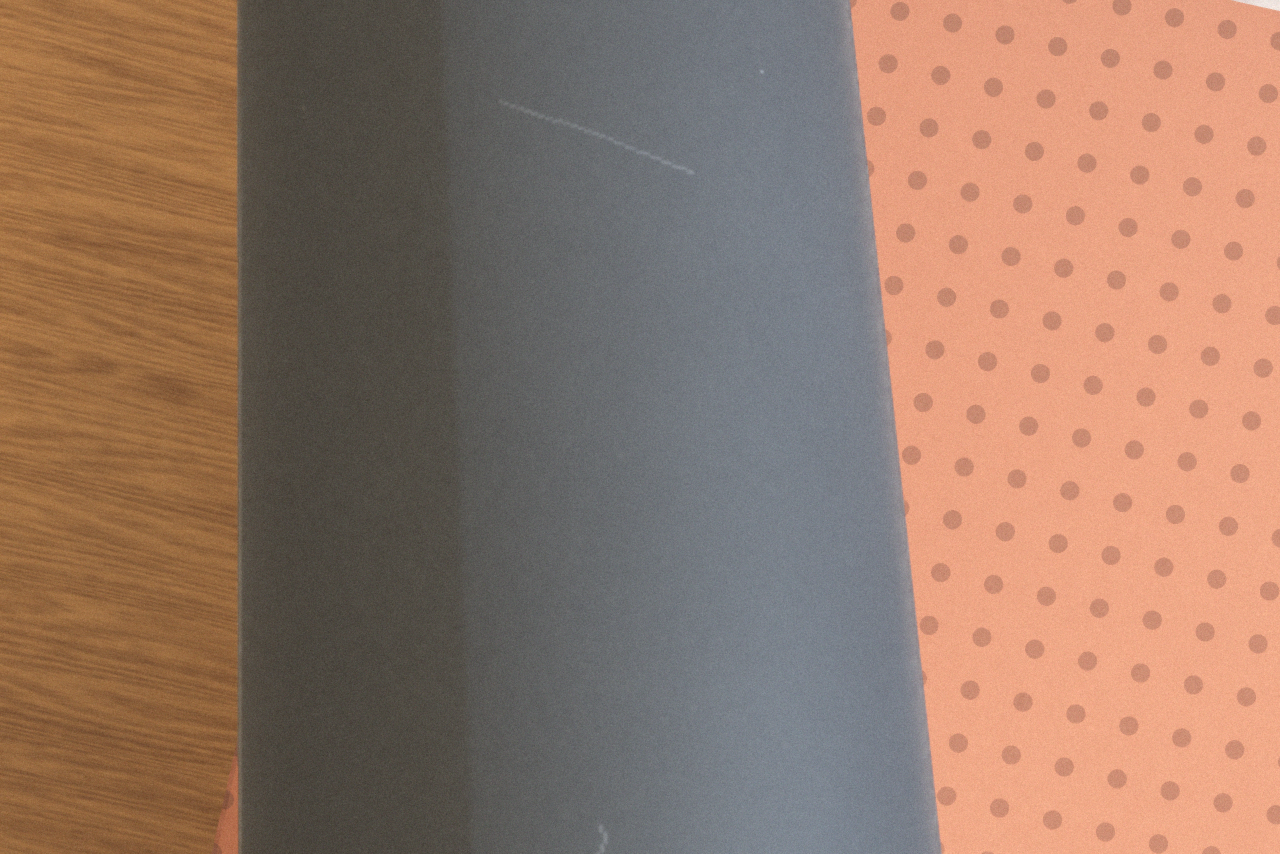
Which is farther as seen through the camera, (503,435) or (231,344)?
(231,344)

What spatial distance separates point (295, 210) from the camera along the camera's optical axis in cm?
29.7

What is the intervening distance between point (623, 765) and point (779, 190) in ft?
0.23

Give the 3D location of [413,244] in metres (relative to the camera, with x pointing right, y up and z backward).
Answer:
(-0.024, 0.020, -0.284)

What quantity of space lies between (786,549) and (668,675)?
2.0cm

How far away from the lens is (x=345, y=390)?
28.2 cm

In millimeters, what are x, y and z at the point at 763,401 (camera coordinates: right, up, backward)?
(13, 3, -280)

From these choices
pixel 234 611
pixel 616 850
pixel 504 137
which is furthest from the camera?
pixel 234 611

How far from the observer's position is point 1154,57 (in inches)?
37.73

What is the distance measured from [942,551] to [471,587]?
70.1 cm

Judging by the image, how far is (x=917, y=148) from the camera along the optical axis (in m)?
0.96

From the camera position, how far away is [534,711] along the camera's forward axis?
0.26 meters

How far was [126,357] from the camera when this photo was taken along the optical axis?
160.8 centimetres

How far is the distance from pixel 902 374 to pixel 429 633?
2.299ft

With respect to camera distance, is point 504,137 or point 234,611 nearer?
point 504,137

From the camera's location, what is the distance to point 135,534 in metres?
1.61

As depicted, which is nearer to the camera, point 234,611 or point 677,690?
point 677,690

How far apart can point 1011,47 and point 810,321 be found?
69.0 cm

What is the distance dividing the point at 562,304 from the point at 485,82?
2.8cm

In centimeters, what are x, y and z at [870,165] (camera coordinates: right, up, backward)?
(8.3, 9.4, -95.8)

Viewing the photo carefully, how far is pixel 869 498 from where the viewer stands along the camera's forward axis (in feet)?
0.95

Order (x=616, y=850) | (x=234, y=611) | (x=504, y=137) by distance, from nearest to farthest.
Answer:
(x=616, y=850) → (x=504, y=137) → (x=234, y=611)

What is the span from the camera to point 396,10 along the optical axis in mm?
296
